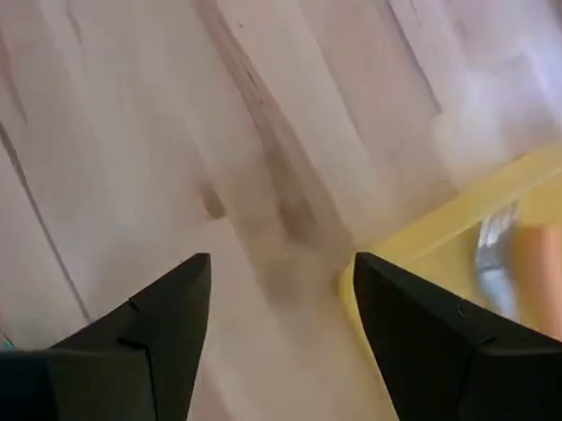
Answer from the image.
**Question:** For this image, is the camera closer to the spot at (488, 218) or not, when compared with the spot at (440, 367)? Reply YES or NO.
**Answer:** NO

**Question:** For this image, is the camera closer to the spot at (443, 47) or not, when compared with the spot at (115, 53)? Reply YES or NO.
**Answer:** NO

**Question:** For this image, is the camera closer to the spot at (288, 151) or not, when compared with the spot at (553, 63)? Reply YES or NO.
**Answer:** YES

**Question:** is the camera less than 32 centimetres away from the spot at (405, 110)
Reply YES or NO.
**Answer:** YES

